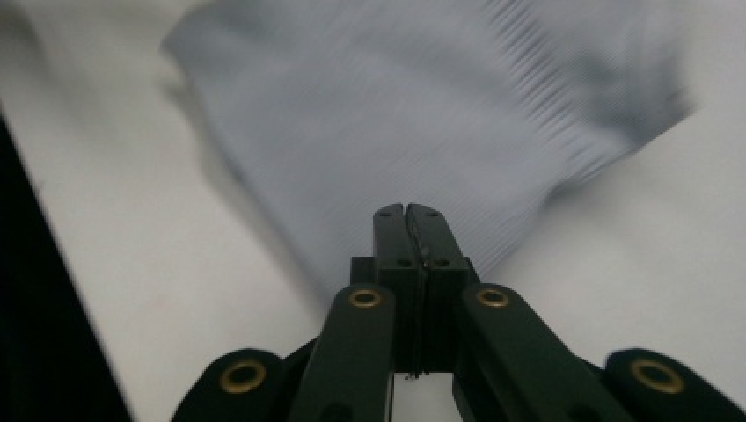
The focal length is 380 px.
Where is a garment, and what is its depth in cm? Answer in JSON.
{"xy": [456, 106], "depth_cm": 16.5}
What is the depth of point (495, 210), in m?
0.137
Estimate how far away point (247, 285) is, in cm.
13.1
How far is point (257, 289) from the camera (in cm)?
13.0
